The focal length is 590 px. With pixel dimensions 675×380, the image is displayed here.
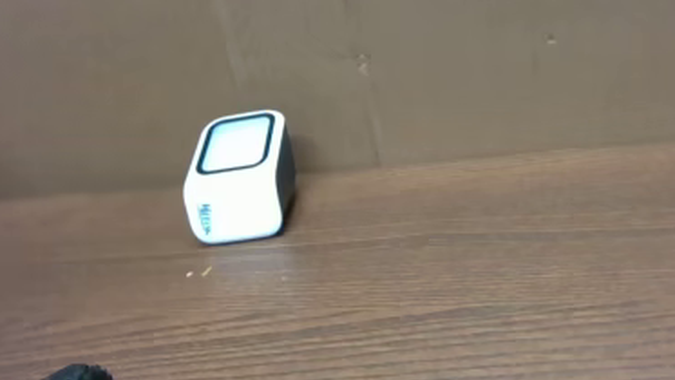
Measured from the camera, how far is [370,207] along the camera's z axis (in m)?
0.575

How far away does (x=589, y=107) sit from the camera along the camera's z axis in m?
0.563

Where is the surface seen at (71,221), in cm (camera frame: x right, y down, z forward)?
(-30.5, 3.6, 71.0)

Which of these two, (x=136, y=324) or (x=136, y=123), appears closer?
(x=136, y=324)

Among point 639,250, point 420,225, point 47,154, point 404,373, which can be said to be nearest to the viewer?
point 404,373

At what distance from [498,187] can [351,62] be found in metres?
0.201

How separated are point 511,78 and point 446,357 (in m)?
0.318

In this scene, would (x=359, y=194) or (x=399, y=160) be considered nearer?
(x=359, y=194)

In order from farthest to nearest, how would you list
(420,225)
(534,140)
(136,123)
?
(136,123) → (534,140) → (420,225)

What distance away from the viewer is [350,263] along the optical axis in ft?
1.607

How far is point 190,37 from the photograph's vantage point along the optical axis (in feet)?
2.154

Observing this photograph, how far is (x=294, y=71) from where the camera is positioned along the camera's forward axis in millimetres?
639

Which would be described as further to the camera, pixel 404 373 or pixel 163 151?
pixel 163 151

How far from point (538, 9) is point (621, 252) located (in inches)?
9.73

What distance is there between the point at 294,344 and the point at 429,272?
0.117 metres

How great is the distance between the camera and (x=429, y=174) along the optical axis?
2.002 feet

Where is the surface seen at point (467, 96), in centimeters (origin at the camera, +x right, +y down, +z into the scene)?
(13.5, -9.6, 59.5)

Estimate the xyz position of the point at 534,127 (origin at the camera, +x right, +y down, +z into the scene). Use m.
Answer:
(0.204, -0.064, 0.588)

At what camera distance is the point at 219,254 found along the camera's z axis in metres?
0.555

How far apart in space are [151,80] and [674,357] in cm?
59.9

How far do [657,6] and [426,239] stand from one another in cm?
29.9

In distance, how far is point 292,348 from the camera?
0.407 metres

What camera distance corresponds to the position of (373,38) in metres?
0.595
